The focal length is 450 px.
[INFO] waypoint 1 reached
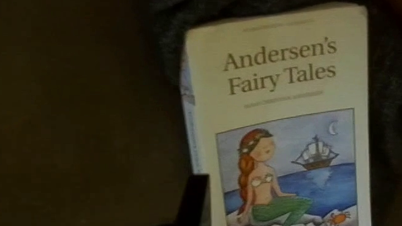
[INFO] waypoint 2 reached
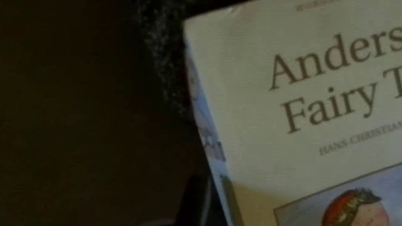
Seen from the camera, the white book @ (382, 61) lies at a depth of 6.2 in.
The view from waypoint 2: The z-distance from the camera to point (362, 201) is 6.4 in.
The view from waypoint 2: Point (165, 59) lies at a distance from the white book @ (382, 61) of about 3.1 in.
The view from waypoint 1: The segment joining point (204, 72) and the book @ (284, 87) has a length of 2.3 in.
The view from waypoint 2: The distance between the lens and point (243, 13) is 6.0 in.
